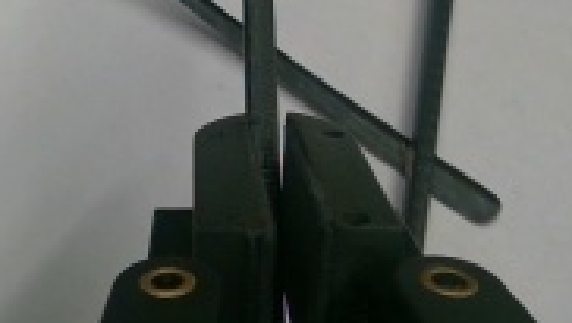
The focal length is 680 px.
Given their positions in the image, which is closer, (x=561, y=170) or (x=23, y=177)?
(x=23, y=177)

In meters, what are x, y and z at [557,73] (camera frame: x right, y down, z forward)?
(0.076, -0.025, 0.201)

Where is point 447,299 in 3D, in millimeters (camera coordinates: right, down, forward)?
(15, 13, 68)

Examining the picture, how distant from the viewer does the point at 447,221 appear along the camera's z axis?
17.2 cm

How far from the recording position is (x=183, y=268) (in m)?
0.07

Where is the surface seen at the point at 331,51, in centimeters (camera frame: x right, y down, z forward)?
(1.2, -3.0, 19.0)

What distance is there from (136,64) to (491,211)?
97mm

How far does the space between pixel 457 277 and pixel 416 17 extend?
0.14 m

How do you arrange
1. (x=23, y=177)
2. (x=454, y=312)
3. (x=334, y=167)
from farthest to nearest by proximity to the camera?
1. (x=23, y=177)
2. (x=334, y=167)
3. (x=454, y=312)

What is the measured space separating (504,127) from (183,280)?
0.455 feet

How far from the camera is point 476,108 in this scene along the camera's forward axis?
0.19m

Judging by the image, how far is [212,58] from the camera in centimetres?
18.1

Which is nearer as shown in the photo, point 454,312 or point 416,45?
point 454,312

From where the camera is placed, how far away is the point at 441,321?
0.213 feet

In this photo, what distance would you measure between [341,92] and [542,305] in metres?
0.07

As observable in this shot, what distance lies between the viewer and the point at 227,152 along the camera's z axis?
3.50 inches

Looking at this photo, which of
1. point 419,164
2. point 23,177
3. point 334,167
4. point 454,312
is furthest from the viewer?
point 419,164

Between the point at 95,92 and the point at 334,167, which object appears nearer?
the point at 334,167

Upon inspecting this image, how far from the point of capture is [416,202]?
171 mm

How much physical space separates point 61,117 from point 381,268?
11.3 centimetres

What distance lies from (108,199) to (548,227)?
0.11 metres

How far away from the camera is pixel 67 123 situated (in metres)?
0.16

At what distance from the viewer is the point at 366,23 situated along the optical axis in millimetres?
196
